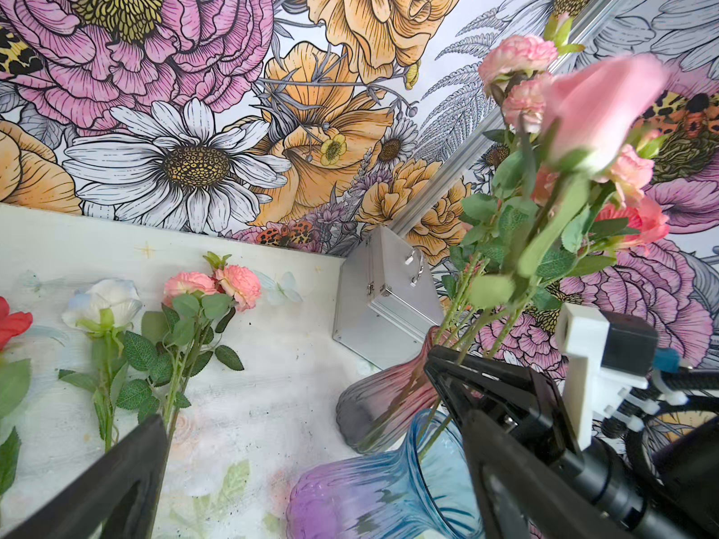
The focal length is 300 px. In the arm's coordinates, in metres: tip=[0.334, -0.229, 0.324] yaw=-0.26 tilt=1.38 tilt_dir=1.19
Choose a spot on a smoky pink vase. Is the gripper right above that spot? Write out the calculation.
Smoky pink vase: pixel (387, 409)
Spot straight below the gripper: below the image
Gap right in the image ≈ 0.278 m
Gap up in the image ≈ 0.174 m
Image right, in the arm's axes = (cos(yaw), sin(yaw)) = (cos(-0.26), sin(-0.26)) = (0.966, -0.257)
Image up, in the arm's axes = (-sin(yaw), cos(yaw)) = (0.257, 0.966)
Move = gap right × image right + gap up × image up = 0.278 × (0.966, -0.257) + 0.174 × (0.257, 0.966) = (0.313, 0.097) m
Goal = tip + move = (0.334, -0.229) + (0.313, 0.097) = (0.647, -0.132) m
Length of the move = √(0.313² + 0.097²) = 0.328 m
Lined up (within 0.02 m)? 0.328 ≥ 0.02, so no
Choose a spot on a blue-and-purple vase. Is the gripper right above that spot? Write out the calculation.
Blue-and-purple vase: pixel (362, 495)
Spot straight below the gripper: below the image
Gap right in the image ≈ 0.181 m
Gap up in the image ≈ 0.051 m
Image right, in the arm's axes = (cos(yaw), sin(yaw)) = (cos(-0.26), sin(-0.26)) = (0.966, -0.257)
Image up, in the arm's axes = (-sin(yaw), cos(yaw)) = (0.257, 0.966)
Move = gap right × image right + gap up × image up = 0.181 × (0.966, -0.257) + 0.051 × (0.257, 0.966) = (0.188, 0.003) m
Goal = tip + move = (0.334, -0.229) + (0.188, 0.003) = (0.522, -0.226) m
Length of the move = √(0.188² + 0.003²) = 0.188 m
Lined up (within 0.02 m)? 0.188 ≥ 0.02, so no
